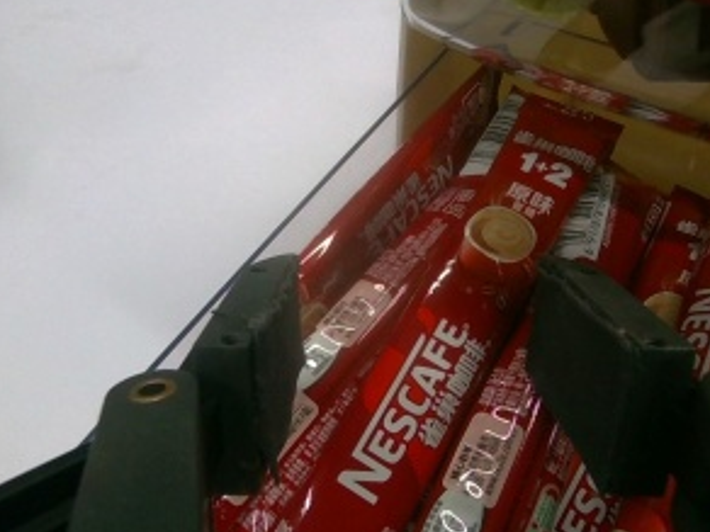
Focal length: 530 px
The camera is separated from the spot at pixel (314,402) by 4.3 inches.
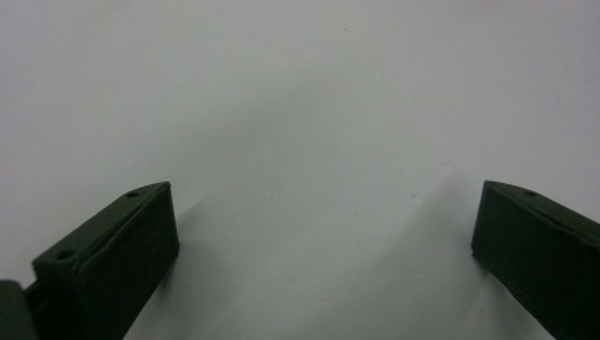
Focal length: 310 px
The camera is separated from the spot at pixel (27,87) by 5.4 inches.
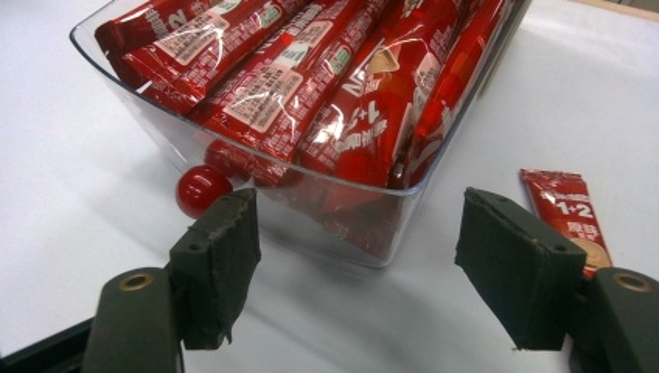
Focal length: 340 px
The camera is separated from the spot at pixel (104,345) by 1.9 inches.
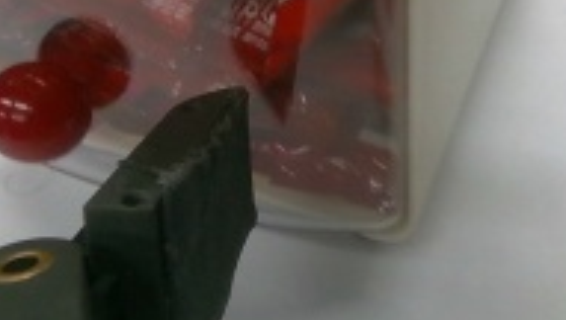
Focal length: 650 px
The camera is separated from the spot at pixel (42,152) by 4.6 inches.
